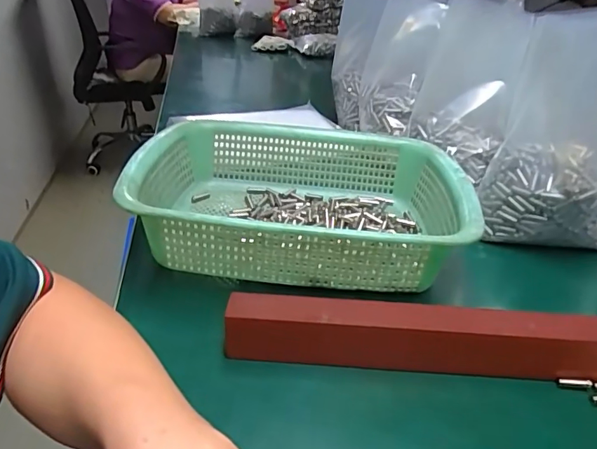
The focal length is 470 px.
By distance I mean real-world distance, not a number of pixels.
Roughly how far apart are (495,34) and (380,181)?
0.207m

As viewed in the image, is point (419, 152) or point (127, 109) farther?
point (127, 109)

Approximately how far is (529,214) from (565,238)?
4.3cm

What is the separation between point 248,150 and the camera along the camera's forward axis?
531mm

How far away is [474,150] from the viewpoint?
1.721ft

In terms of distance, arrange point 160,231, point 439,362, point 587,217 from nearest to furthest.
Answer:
point 439,362 → point 160,231 → point 587,217

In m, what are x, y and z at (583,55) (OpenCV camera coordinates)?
(0.290, -0.172, 0.472)

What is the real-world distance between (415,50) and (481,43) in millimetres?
116

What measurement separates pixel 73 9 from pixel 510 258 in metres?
2.160

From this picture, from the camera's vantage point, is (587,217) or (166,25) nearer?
(587,217)

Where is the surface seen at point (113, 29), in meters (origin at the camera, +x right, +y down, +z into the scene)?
(-0.822, -0.865, 2.073)

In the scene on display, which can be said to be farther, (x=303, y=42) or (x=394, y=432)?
(x=303, y=42)

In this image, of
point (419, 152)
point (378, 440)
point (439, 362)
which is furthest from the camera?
point (419, 152)

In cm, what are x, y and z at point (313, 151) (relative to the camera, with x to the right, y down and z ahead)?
(1.7, -8.3, 53.1)

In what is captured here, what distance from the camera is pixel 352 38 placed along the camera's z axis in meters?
0.810

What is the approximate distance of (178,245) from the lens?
374 millimetres

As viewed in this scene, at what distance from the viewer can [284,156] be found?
53.8 centimetres

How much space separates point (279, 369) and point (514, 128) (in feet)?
1.270

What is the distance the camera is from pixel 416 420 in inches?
11.58

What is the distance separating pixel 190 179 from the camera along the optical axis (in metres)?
0.522

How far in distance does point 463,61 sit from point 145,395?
1.706 ft

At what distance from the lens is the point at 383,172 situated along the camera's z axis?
535 millimetres

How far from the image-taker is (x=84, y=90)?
83.32 inches
